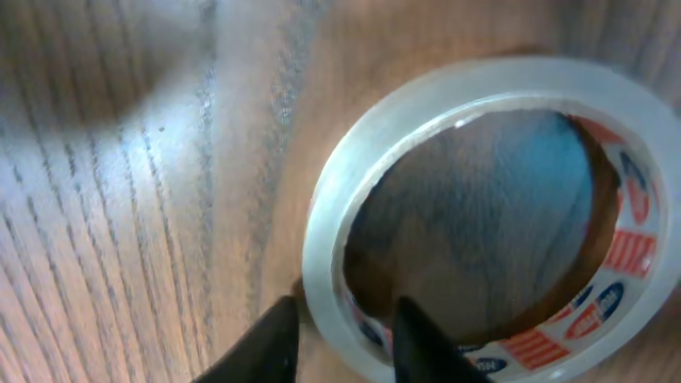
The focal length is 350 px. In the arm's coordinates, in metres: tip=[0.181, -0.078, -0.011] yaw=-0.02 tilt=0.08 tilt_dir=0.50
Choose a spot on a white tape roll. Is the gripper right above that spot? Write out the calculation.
White tape roll: pixel (570, 86)
Where the gripper would land: (340, 314)
Error right in the picture: about 0.049 m
Error up in the picture: about 0.061 m
Picture right, in the arm's axes = (cos(yaw), sin(yaw)) = (cos(-0.02), sin(-0.02)) = (1.000, -0.020)
Picture up, in the arm's axes = (-sin(yaw), cos(yaw)) = (0.020, 1.000)
Move = error right * picture right + error up * picture up = 0.049 * (1.000, -0.020) + 0.061 * (0.020, 1.000) = (0.050, 0.060) m
Goal = tip + move = (0.181, -0.078) + (0.050, 0.060) = (0.231, -0.018) m
Length of the move = sqrt(0.050^2 + 0.060^2) = 0.078 m
Lined up (within 0.02 m)? 0.078 >= 0.02, so no
